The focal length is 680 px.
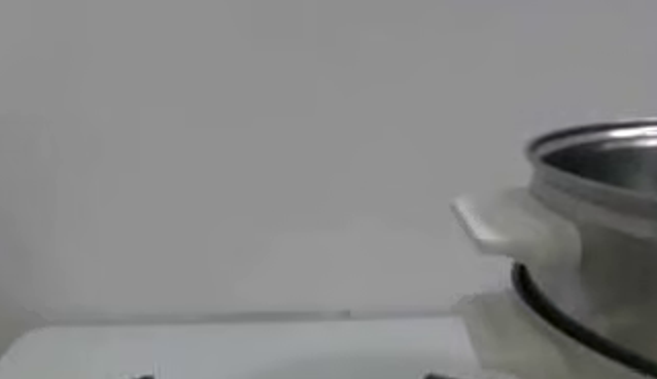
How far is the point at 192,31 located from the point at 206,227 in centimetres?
19.1

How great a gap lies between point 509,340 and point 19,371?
44.8cm

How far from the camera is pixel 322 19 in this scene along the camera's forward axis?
64.0 cm

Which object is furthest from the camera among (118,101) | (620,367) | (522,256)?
(118,101)

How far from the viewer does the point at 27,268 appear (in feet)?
2.216

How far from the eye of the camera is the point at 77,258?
2.219ft

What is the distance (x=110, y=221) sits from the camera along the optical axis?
669 millimetres

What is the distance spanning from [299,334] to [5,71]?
384 mm

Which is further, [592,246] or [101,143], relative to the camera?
[101,143]

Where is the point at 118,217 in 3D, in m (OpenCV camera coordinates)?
(-0.214, 0.028, 0.670)

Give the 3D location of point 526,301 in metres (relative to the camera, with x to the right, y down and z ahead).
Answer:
(0.098, 0.057, 0.350)

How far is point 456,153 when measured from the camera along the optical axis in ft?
2.214

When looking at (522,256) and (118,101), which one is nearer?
(522,256)

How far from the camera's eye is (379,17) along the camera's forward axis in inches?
25.28

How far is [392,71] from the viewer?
2.145 feet

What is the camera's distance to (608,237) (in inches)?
11.49

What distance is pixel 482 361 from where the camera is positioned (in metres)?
0.340

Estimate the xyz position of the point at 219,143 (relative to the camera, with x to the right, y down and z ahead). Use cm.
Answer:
(-10.8, -4.5, 65.9)

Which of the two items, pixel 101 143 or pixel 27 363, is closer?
pixel 27 363

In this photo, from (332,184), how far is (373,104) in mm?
87

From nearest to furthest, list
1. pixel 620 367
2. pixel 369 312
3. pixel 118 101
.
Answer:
pixel 620 367
pixel 118 101
pixel 369 312

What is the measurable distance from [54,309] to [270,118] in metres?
0.306

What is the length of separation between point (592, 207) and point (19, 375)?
0.499m
